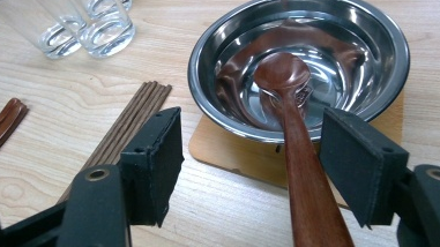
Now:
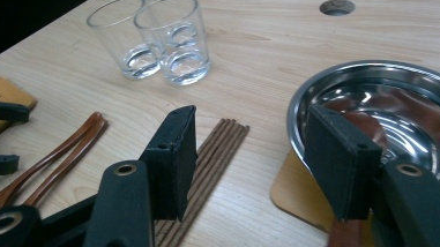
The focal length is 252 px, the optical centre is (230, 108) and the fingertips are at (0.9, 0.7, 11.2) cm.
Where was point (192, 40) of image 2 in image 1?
[114, 9]
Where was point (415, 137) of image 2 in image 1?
[323, 63]
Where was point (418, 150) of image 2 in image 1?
[329, 75]
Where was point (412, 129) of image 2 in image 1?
[320, 56]
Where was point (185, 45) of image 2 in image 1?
[106, 15]
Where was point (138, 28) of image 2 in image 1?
out of view
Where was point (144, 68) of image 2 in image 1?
[68, 45]
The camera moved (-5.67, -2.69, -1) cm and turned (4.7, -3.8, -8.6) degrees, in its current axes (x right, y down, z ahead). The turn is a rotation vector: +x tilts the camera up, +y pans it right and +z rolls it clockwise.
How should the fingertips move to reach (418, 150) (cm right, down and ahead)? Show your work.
Match in image 1: (329, 75)
Lens distortion: small
With the camera's turn undone = (329, 75) rotated by (-4.7, 3.8, 8.6) degrees = (351, 112)
Shift in x = 351 - 418 = -67 px
Pixels from centre = 351 - 230 = 121 px
Depth = (focal length * move right - pixels from centre * move ahead) / shift = (252 * (-5.67) - 121 * (-1)) / (-67) = (-1428.84 - (-121)) / (-67) = -1307.84 / (-67) = 19.5 cm
Right of the camera: about 14.7 cm
Down from the camera: about 3.3 cm
From the fingertips = (right, down, depth) - fingertips = (14.7, 3.3, 19.5) - (0.9, 0.7, 11.2) = (13.8, 2.6, 8.3) cm
Between the fingers? no
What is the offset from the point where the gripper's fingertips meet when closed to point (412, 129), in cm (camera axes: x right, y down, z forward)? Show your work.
Match in image 1: (320, 56)
Lens distortion: small
With the camera's turn undone = (320, 56) rotated by (-4.7, 3.8, 8.6) degrees = (344, 91)
Shift in x = 344 - 412 = -68 px
Pixels from centre = 344 - 230 = 114 px
Depth = (focal length * move right - pixels from centre * move ahead) / shift = (252 * (-5.67) - 114 * (-1)) / (-68) = (-1428.84 - (-114)) / (-68) = -1314.84 / (-68) = 19.3 cm
Right of the camera: about 14.1 cm
Down from the camera: about 1.7 cm
From the fingertips = (right, down, depth) - fingertips = (14.1, 1.7, 19.3) - (0.9, 0.7, 11.2) = (13.2, 1.0, 8.1) cm
Between the fingers? no
